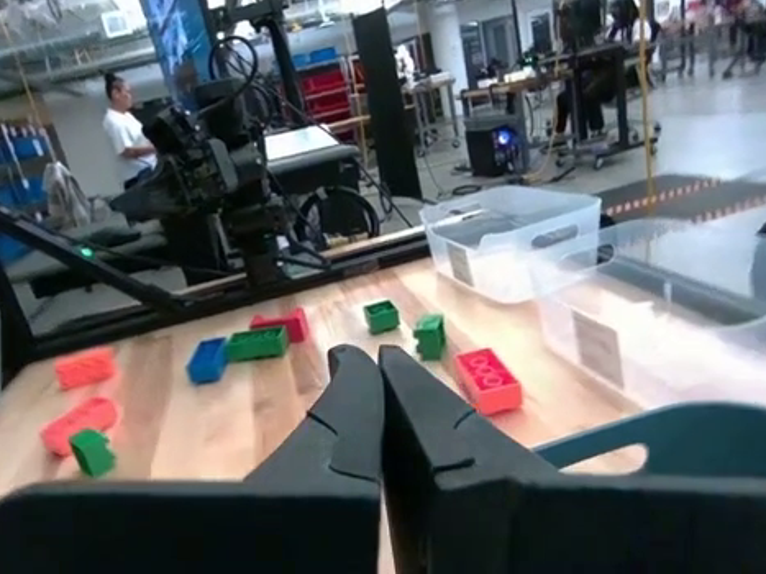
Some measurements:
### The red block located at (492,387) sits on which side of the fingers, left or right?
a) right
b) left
a

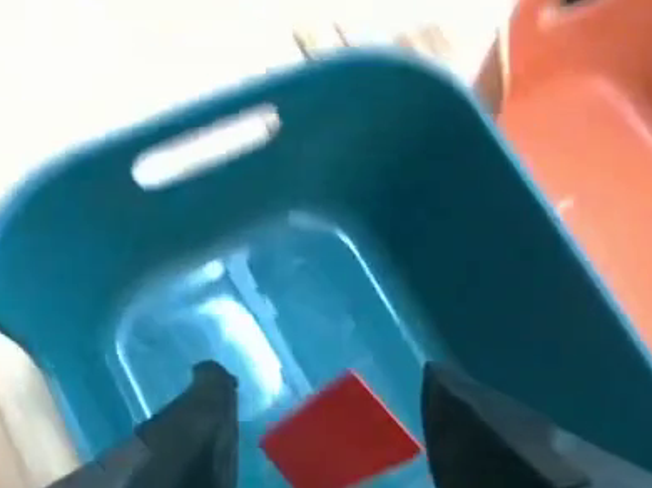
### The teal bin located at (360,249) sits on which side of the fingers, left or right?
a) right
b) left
a

